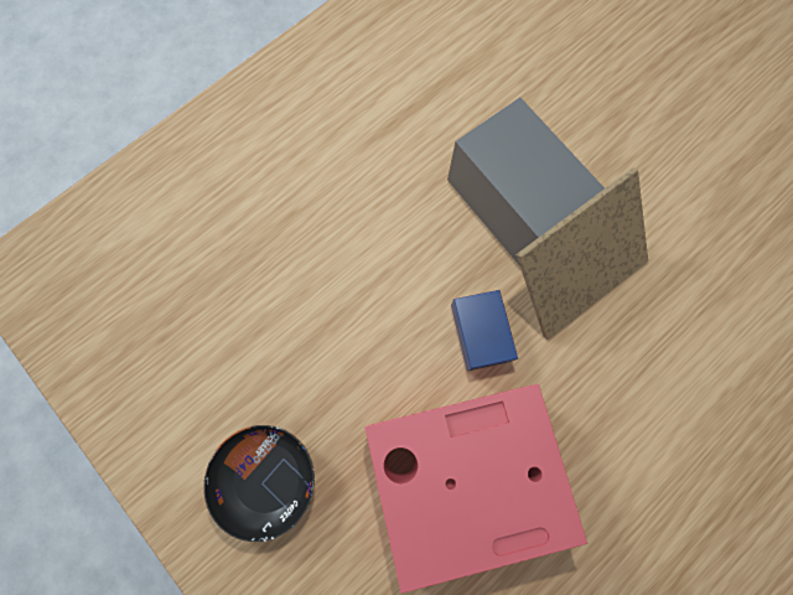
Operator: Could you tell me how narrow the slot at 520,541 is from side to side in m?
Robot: 0.01
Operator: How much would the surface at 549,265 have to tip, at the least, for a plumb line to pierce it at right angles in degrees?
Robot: 49
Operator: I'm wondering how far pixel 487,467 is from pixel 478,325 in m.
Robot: 0.11
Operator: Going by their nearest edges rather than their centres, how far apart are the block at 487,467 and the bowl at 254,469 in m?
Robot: 0.05
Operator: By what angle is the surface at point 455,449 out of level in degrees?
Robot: 0
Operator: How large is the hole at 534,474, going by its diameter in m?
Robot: 0.01
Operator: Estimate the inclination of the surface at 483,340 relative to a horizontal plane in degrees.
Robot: 0
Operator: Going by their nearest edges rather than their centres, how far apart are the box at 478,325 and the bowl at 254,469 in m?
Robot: 0.14
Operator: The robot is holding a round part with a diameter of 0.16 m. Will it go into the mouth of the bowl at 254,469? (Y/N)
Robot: N
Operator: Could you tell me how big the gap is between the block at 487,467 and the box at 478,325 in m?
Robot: 0.02
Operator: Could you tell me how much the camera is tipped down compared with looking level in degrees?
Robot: 76
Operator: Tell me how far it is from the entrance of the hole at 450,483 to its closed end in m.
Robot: 0.01
